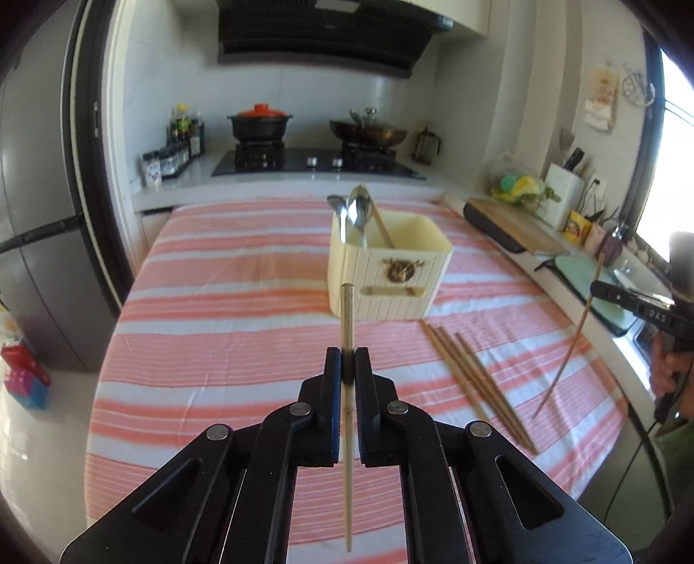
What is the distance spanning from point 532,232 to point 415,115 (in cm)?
94.5

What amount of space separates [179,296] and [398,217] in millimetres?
384

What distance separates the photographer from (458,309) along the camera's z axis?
445 millimetres

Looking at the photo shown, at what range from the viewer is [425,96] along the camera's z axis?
1121mm

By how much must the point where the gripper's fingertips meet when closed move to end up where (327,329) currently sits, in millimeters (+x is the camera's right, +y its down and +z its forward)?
(-23, 25, 245)

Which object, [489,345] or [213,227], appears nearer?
[489,345]

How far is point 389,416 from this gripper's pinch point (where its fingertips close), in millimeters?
62

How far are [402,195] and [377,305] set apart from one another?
579 millimetres

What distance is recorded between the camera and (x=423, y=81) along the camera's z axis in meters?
1.059

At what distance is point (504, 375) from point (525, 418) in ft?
0.258

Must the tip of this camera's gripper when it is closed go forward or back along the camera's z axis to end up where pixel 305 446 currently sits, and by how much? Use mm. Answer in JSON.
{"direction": "back", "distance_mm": 68}

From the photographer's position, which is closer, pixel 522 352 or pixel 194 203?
pixel 522 352

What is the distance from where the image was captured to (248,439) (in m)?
0.065

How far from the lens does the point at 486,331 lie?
408 millimetres

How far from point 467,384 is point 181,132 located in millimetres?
1241

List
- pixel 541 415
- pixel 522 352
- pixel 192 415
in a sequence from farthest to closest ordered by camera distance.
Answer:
pixel 522 352 → pixel 541 415 → pixel 192 415

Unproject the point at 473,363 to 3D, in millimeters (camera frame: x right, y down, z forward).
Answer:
(190, 113, 351)

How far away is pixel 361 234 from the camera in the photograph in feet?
1.335

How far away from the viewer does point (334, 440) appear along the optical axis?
0.207ft

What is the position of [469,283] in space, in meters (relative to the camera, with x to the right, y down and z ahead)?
(0.257, -0.008, 0.510)

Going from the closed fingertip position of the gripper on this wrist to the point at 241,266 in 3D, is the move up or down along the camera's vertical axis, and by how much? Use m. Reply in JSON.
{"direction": "up", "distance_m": 0.073}

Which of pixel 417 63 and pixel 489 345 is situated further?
pixel 417 63

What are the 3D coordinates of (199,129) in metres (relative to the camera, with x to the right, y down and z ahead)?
(-0.629, -0.682, 0.891)

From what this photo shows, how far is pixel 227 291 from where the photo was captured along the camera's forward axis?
0.405 meters

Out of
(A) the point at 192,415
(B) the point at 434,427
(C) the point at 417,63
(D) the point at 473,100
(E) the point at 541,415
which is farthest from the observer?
(C) the point at 417,63

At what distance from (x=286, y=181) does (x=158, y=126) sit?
1.997ft

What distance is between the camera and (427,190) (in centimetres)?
84.9
